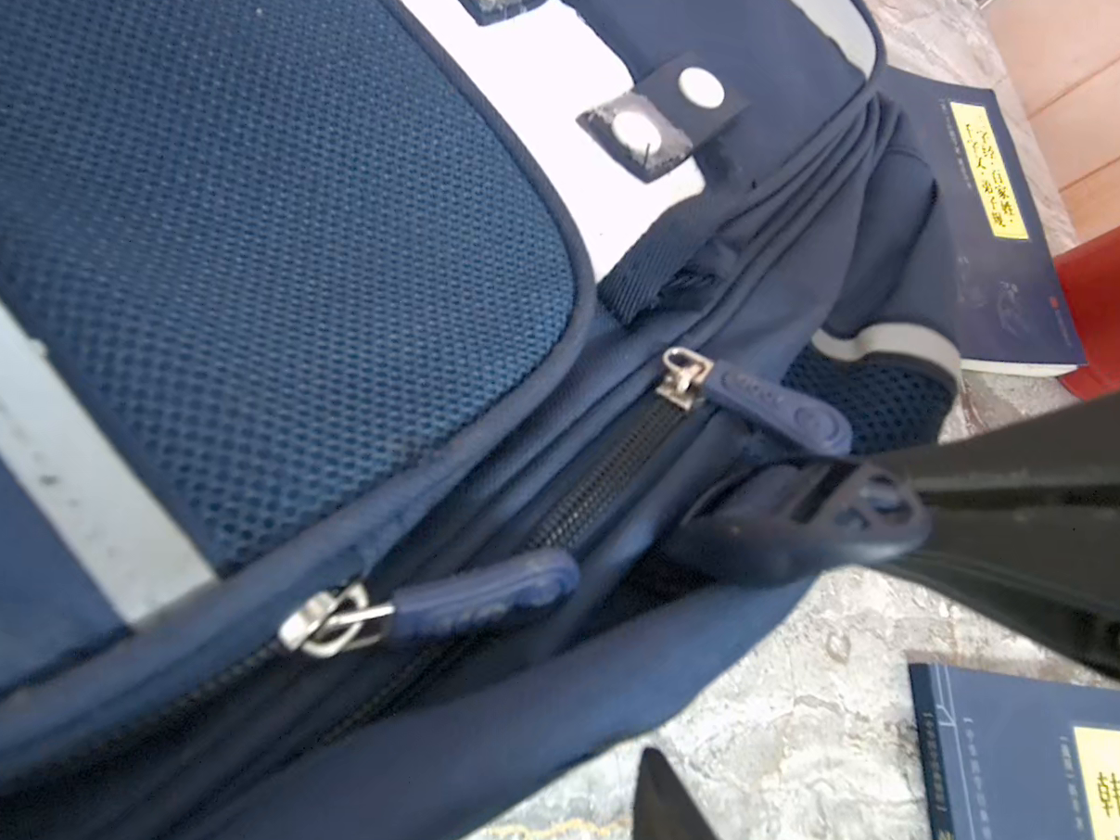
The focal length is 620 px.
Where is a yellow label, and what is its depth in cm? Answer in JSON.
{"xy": [973, 117], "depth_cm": 40.9}
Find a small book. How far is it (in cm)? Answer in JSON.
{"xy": [1015, 325], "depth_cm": 36.1}
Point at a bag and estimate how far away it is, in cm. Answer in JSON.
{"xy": [199, 402], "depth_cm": 8.5}
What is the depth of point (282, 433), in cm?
8.8
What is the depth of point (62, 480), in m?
0.07
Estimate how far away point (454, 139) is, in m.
0.14
